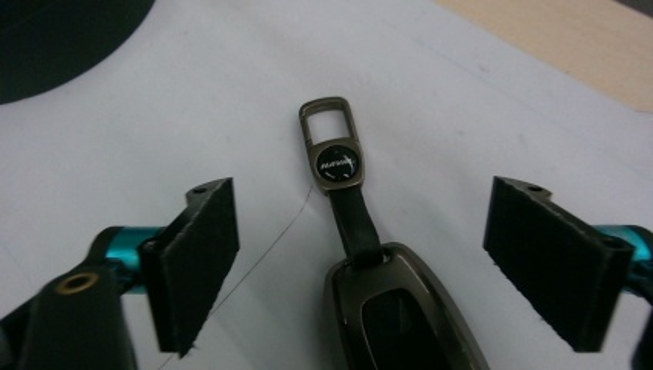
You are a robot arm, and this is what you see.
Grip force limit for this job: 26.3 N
depth from camera for pixel (556, 276)
Answer in a sentence.
From the viewpoint of this photo, pixel (556, 276) is 0.069 m away.

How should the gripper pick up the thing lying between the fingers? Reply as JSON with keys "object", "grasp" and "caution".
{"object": "key fob with strap and clip", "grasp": "close on the two long sides of the fob body", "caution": "use light force to avoid pressing buttons or scratching the casing"}

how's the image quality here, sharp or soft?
A bit soft and grainy

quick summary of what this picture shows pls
A key fob with a metal clip and short dark strap lies on a white surface between two black gripper fingers, with a dark rounded object at the top left.

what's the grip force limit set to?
The grip force limit is 26.3 N.

